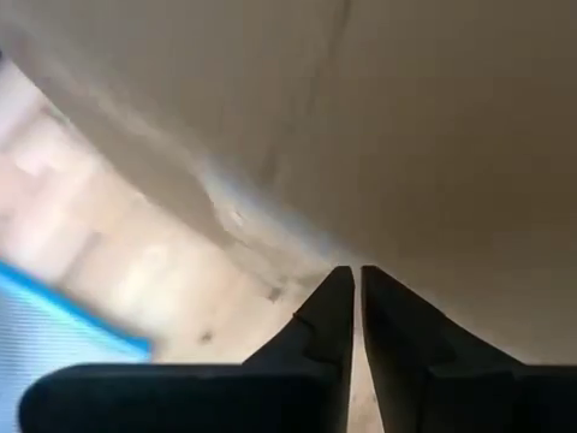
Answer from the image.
Is it point x=31, y=251 or point x=390, y=367 that's farther from the camera?
Answer: Point x=31, y=251
how far away is point x=73, y=193 from the camera in this shot
[m]
Answer: Approx. 0.395m
Tell me how much more distant point x=101, y=206 is than point x=147, y=404. [m]
Answer: Approx. 0.357m
Straight-line distance, point x=390, y=367 to point x=73, y=193 in m?
Answer: Approx. 0.396m
Along the viewing direction, how far away is point x=73, y=310 in m?
Answer: Approx. 0.365m
